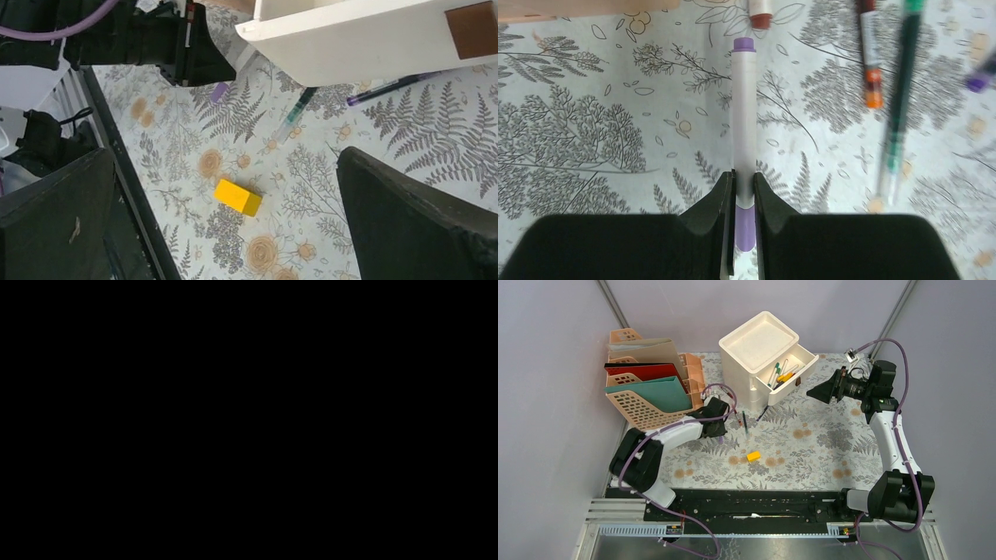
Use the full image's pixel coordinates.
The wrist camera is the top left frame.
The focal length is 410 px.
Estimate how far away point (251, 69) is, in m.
0.573
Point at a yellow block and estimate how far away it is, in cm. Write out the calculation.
Pixel: (237, 197)
Endpoints: (216, 187), (258, 208)
Apparent span = √((258 − 216)² + (208 − 187)²) = 47 px
Physical span ≈ 5.6 cm
Distance = focal length × physical span / apparent span = 410 × 5.6 / 47 = 48.9 cm
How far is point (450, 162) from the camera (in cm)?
36.8
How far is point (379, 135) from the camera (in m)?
0.420
